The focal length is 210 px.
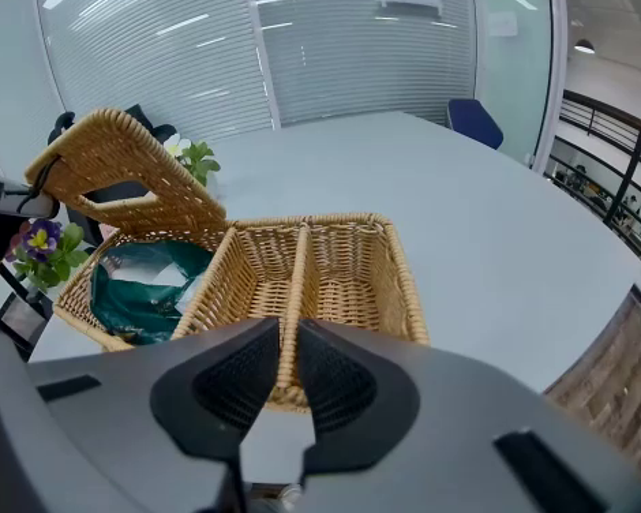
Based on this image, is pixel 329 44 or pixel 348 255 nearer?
pixel 348 255

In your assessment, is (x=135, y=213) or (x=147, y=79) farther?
(x=147, y=79)

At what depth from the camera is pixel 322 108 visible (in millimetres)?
768

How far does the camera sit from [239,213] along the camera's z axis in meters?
0.335

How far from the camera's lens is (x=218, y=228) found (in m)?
0.167

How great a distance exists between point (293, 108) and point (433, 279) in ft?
2.888

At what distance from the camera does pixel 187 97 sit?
59.3cm

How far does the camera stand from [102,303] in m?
0.139

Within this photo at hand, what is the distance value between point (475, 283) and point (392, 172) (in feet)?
0.871

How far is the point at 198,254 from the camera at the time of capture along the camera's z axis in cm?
17.5

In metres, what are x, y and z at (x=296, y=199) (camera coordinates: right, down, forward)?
(-0.040, -0.098, 0.344)

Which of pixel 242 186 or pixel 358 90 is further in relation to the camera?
pixel 358 90

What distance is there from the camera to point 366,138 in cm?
54.7

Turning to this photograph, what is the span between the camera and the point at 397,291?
0.389ft

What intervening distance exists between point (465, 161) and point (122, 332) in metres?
0.629

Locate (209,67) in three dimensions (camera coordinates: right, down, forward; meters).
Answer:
(-0.430, -0.756, 0.538)

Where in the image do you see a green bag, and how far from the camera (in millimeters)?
[142, 289], 143 millimeters

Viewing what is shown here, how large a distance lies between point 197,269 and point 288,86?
885 mm
